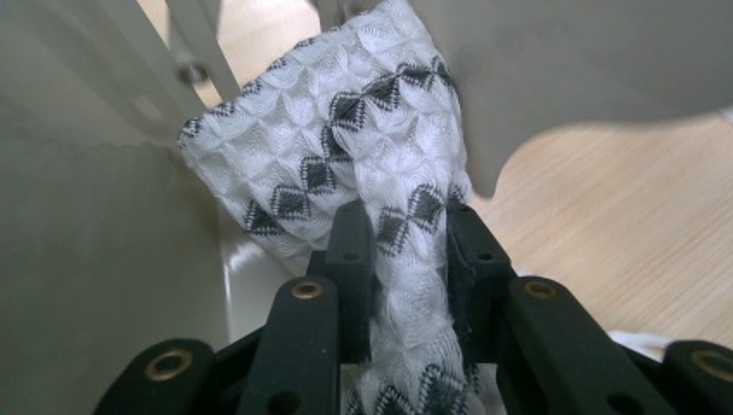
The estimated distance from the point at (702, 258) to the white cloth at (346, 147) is 14.2cm.
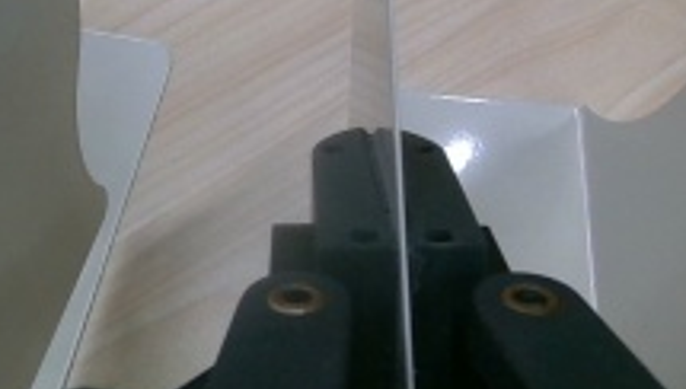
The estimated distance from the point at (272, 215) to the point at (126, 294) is 5.4cm.
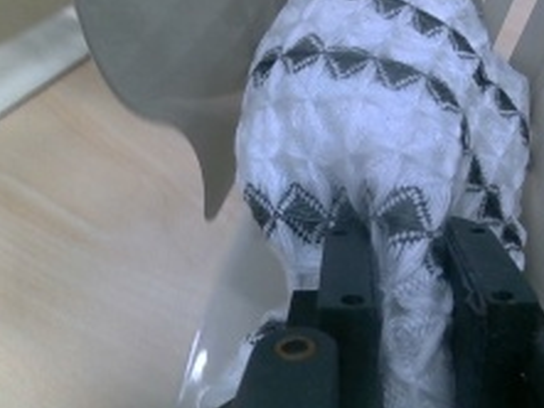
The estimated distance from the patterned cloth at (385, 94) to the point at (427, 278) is 3.7cm.
